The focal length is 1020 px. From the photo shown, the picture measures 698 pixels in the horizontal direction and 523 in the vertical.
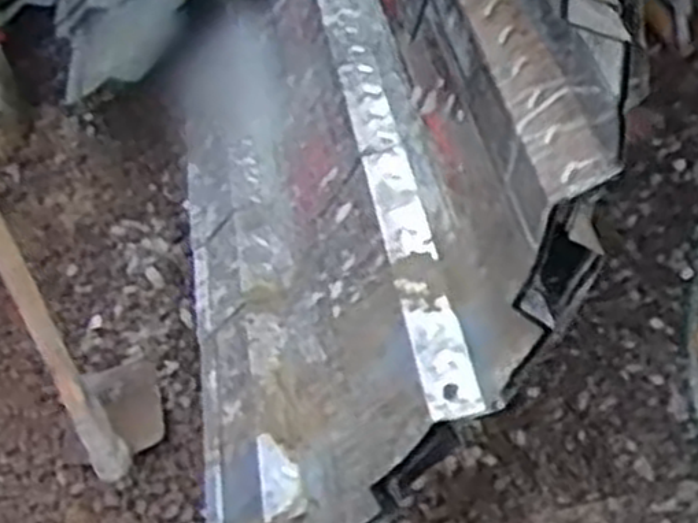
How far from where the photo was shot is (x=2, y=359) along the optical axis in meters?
1.78

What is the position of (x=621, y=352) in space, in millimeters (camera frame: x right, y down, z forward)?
(470, 157, 1760)

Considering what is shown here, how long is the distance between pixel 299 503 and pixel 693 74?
1.37 meters

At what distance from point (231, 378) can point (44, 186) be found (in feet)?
2.79

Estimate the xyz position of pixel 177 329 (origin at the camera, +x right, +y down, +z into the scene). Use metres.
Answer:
(-0.308, 0.122, 1.826)

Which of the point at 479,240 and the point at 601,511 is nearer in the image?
the point at 479,240

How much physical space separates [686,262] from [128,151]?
3.646 feet

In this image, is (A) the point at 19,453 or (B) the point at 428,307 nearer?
(B) the point at 428,307

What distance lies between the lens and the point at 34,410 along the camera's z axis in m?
1.74

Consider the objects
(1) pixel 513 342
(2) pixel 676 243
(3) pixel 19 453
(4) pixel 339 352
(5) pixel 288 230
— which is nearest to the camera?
(1) pixel 513 342

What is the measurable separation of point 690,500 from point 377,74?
2.655 feet

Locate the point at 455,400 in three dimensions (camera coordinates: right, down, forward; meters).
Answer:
(0.111, 0.144, 1.057)

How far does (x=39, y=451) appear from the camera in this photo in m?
1.70

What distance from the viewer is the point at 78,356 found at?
1.79m

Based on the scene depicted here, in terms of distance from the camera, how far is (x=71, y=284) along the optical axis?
6.310 feet

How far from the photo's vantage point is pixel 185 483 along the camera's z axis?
5.384 feet

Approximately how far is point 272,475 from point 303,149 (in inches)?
19.16

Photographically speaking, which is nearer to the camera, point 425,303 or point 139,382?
point 425,303

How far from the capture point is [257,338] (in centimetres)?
144.5

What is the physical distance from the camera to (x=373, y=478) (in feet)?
3.71

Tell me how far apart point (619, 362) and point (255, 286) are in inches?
25.99

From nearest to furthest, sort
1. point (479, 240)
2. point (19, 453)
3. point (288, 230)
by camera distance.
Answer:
point (479, 240) < point (288, 230) < point (19, 453)

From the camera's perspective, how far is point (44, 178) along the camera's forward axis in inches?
81.76
